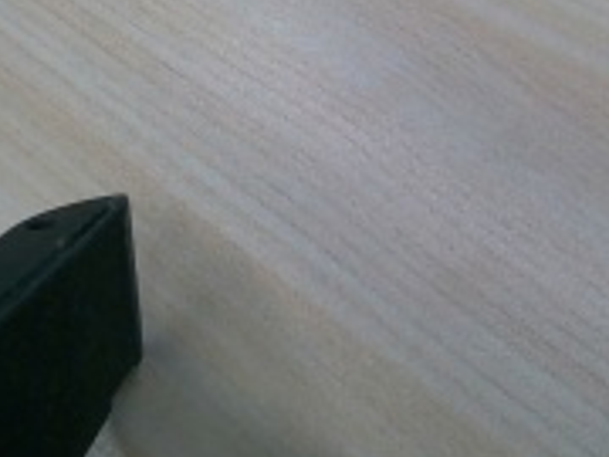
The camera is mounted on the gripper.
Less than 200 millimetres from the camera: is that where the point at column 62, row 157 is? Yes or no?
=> Yes
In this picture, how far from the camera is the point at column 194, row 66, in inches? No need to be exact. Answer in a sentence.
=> The point at column 194, row 66 is at a depth of 5 inches.
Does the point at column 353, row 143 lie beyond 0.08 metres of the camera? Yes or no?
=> Yes
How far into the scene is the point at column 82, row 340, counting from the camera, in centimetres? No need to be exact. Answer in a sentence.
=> The point at column 82, row 340 sits 7 centimetres from the camera.
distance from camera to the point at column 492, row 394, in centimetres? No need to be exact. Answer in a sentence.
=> Looking through the camera, the point at column 492, row 394 is about 10 centimetres away.
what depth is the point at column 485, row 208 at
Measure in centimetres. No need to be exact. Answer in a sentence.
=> The point at column 485, row 208 has a depth from the camera of 11 centimetres.
